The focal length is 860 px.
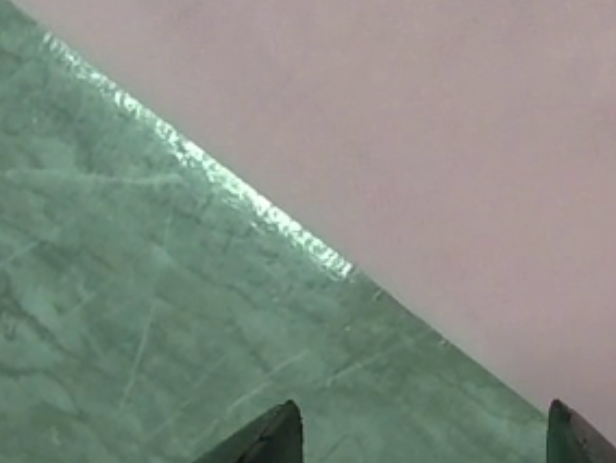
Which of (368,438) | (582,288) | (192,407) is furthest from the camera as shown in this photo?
(192,407)

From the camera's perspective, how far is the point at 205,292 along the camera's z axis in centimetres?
23.2

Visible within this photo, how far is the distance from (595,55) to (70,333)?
0.526 ft

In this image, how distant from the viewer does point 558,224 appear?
19.1 cm

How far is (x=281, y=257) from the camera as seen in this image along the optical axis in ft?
0.728

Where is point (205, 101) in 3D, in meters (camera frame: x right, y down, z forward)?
(-0.025, -0.032, 0.228)

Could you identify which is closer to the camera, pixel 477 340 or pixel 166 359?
pixel 477 340

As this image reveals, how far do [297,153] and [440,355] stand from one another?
2.41 inches

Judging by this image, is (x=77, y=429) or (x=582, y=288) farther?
(x=77, y=429)

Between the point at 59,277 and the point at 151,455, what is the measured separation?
0.183 ft

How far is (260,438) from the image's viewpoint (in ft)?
0.410

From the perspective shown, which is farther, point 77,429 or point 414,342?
point 77,429

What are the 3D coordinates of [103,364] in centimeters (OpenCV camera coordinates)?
(-5.6, 3.7, 24.8)

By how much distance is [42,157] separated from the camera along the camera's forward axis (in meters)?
0.251

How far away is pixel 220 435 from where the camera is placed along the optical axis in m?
0.233

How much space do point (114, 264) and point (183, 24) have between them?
0.217ft

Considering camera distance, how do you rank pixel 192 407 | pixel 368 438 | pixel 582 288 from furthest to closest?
pixel 192 407 → pixel 368 438 → pixel 582 288

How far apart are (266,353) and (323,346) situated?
1.6 cm

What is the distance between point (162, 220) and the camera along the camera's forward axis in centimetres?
23.6

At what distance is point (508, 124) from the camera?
0.194m

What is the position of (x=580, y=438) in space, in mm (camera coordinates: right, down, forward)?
(39, 30, 117)

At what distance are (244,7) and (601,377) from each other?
12.4cm

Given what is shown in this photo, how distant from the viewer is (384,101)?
0.679 ft
